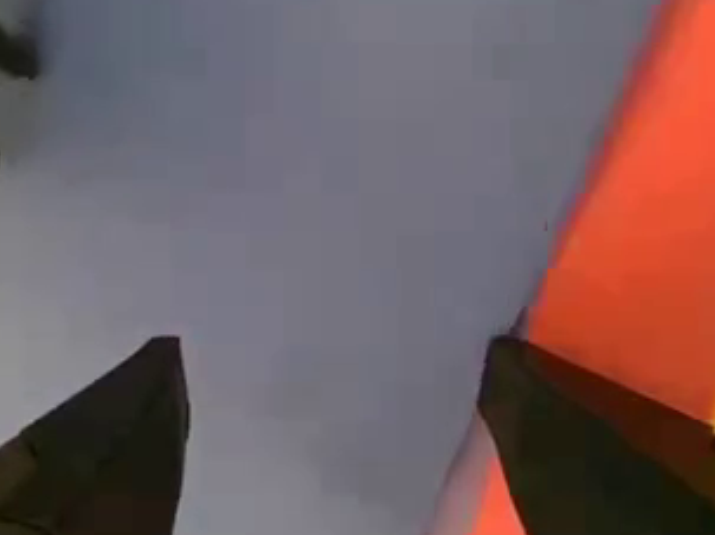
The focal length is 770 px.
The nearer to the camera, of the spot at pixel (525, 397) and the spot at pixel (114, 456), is the spot at pixel (114, 456).
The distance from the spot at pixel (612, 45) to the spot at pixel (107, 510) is 8 cm.
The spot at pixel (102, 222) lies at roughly 14 cm from the camera.
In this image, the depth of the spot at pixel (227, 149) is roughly 12 cm.
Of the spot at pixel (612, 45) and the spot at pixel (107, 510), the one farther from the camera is the spot at pixel (612, 45).
